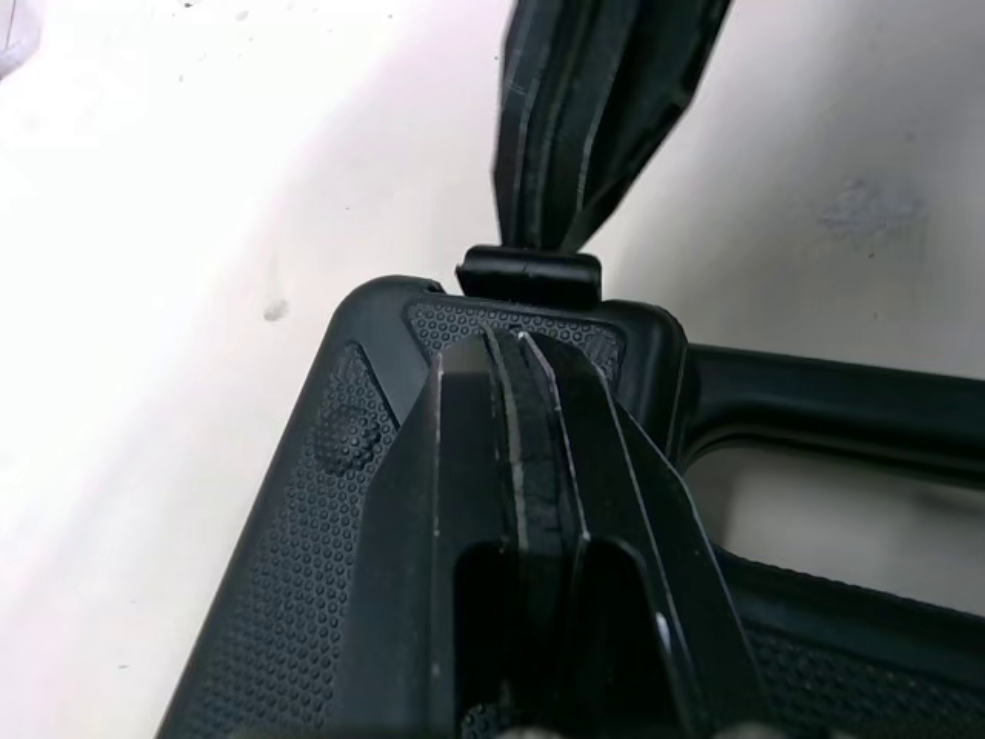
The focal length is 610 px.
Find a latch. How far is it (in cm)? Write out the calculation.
Pixel: (527, 274)
Edges: (456, 271), (601, 284)
Apparent size = √((601 − 456)² + (284 − 271)²) = 146 px
True size ≈ 2.7 cm
Depth = focal length × true size ÷ apparent size = 610 × 2.7 ÷ 146 = 11.3 cm
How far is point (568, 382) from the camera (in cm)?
7.2
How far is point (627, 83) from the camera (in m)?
0.101
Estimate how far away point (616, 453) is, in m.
0.063
